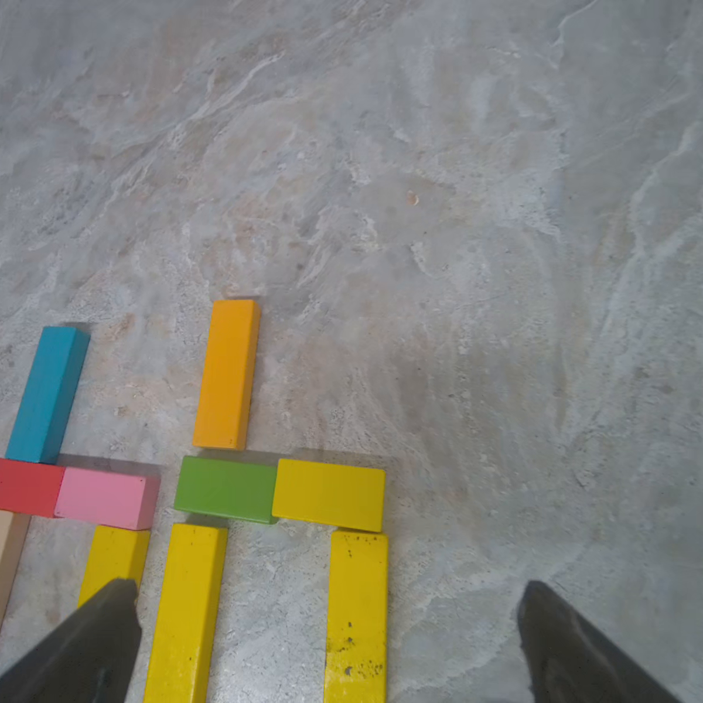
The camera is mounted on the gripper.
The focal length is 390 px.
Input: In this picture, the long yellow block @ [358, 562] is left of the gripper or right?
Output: Right
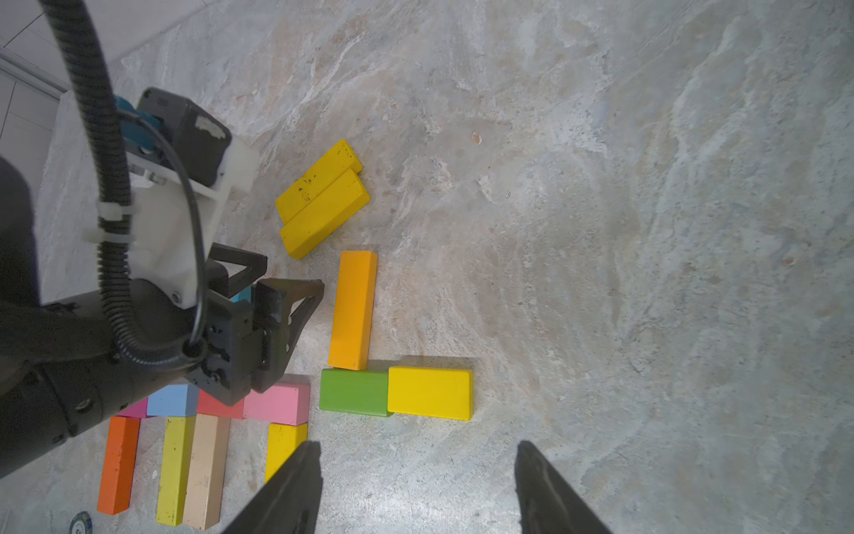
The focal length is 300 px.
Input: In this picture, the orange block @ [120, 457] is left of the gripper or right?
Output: Left
